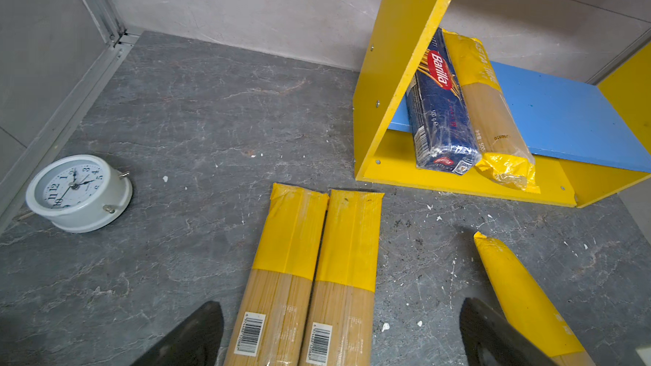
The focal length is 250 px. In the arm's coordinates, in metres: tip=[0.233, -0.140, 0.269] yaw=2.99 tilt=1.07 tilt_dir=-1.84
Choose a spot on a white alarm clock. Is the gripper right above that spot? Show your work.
White alarm clock: pixel (80, 193)
Where the gripper would land: (296, 344)
Offset right in the picture ≈ -0.278 m
Offset up in the picture ≈ 0.145 m
Picture right, in the arm's axes = (cos(yaw), sin(yaw)) = (cos(2.99), sin(2.99)) = (-0.989, 0.151)
Picture up, in the arm's axes = (-sin(yaw), cos(yaw)) = (-0.151, -0.989)
Move = offset right × picture right + offset up × picture up = -0.278 × (-0.989, 0.151) + 0.145 × (-0.151, -0.989) = (0.253, -0.185) m
Target = tip + move = (0.233, -0.140) + (0.253, -0.185) = (0.486, -0.325) m
Length of the move = √(0.253² + (-0.185)²) = 0.313 m
Lined up (within 0.02 m)? 0.313 ≥ 0.02, so no
